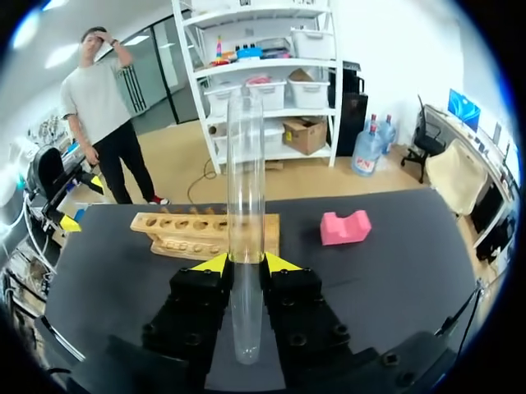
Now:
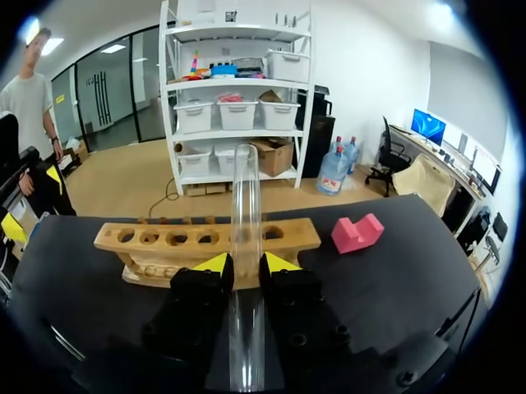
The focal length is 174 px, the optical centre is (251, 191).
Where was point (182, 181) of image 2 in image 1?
[218, 161]
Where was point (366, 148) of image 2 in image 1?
[402, 127]
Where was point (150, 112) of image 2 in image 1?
[185, 94]
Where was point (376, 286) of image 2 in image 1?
[349, 283]
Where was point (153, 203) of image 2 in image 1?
[192, 181]
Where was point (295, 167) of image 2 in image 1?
[329, 146]
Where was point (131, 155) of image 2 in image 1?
[169, 137]
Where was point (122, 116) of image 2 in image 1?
[156, 101]
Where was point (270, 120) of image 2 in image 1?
[301, 99]
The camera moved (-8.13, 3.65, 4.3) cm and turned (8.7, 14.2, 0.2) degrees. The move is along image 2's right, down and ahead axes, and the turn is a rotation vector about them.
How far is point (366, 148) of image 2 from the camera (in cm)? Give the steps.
Match in image 1: (402, 127)
Lens distortion: too large to triangulate
Estimated depth ≈ 210.7 cm
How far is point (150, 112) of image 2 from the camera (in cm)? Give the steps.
Match in image 1: (185, 94)
Lens distortion: too large to triangulate
Estimated depth ≈ 257.0 cm
